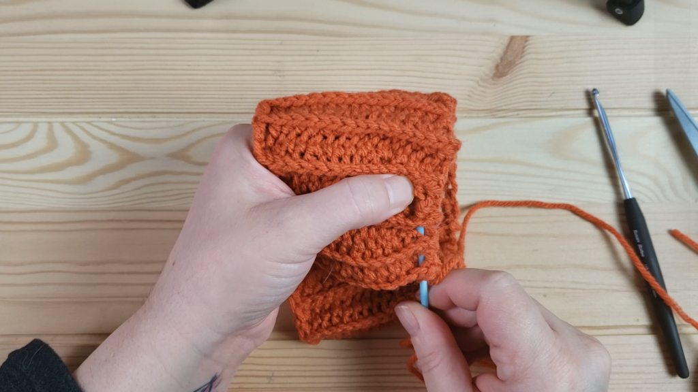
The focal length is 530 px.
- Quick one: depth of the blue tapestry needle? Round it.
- 25 cm
